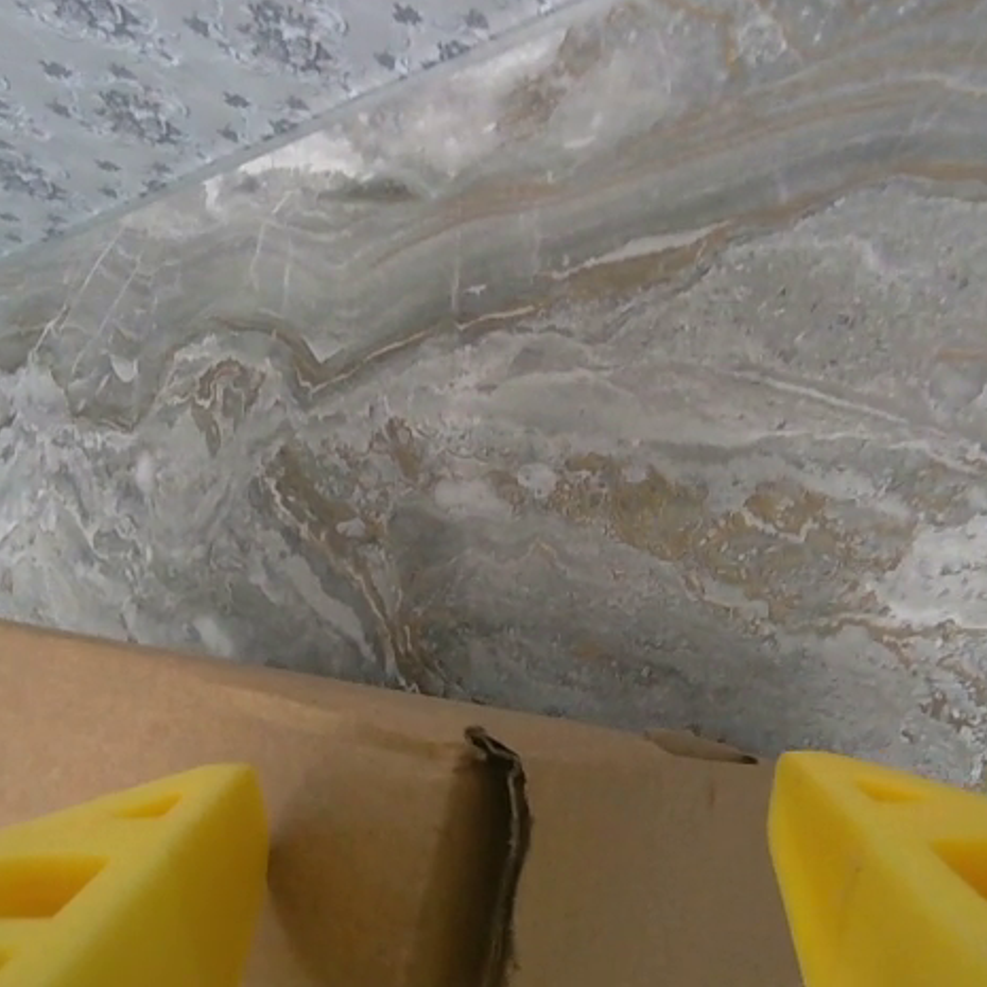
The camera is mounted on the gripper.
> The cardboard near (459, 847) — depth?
It's roughly 0.085 metres from the lens.
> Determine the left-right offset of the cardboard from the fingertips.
Best guess: 0.006 metres left.
